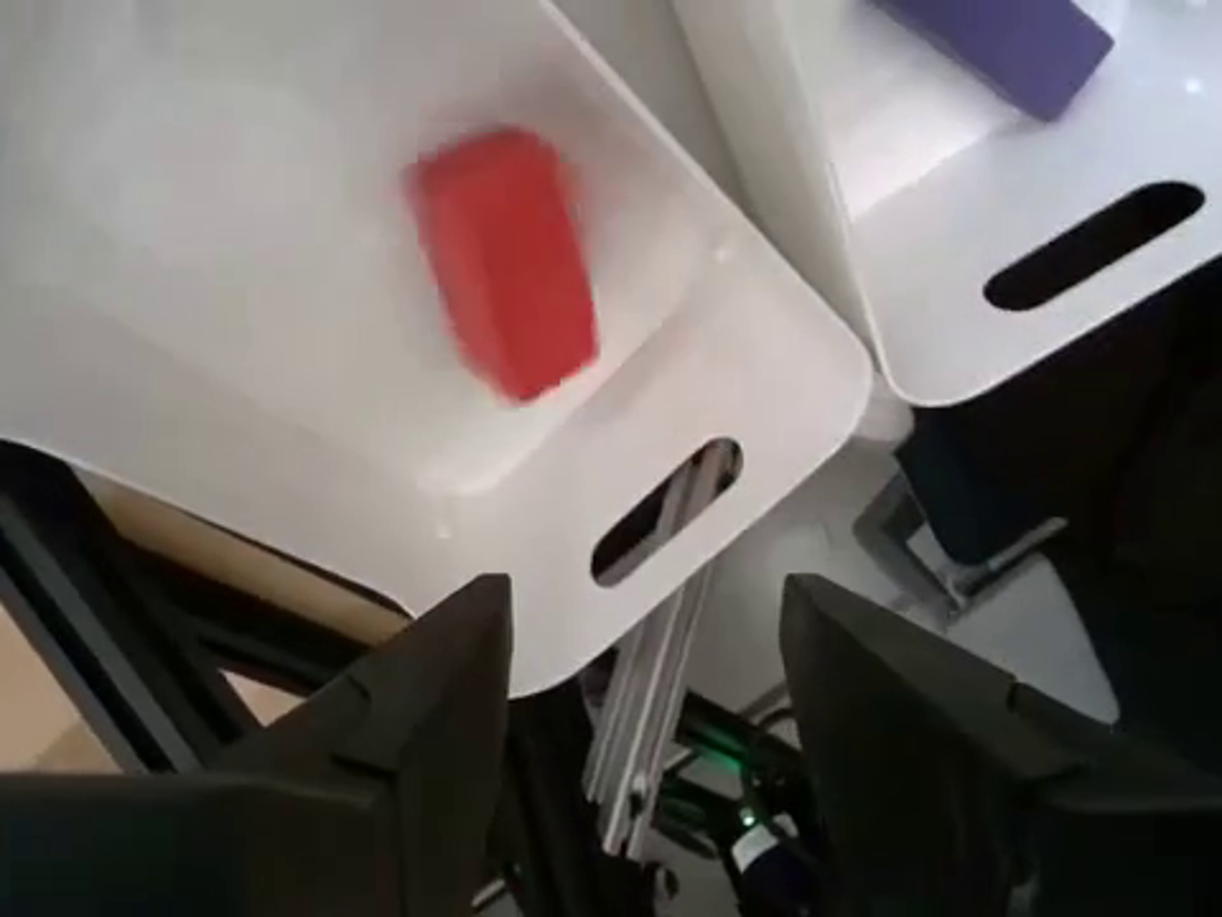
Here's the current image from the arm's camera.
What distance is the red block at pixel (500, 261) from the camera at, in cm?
20.1 cm.
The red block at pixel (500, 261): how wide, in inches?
I'd put it at 1.5 in.
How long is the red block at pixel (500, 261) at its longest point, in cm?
My estimate is 6.9 cm.
